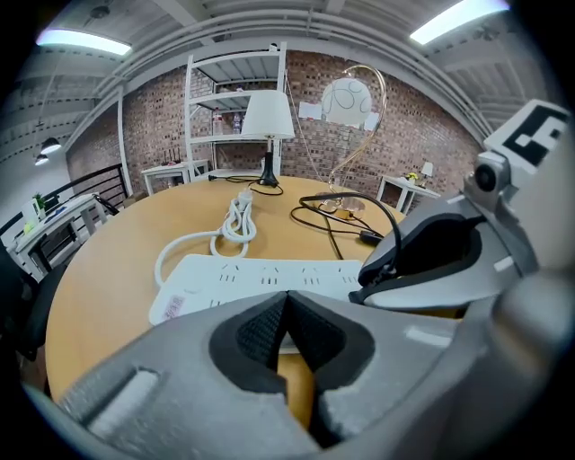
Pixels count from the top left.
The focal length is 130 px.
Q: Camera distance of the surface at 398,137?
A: About 1531 mm
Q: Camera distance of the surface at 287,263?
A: About 145 mm
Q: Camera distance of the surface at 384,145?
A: About 1620 mm
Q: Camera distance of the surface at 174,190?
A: About 442 mm
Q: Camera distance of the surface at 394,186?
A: About 1905 mm
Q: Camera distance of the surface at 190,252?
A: About 174 mm
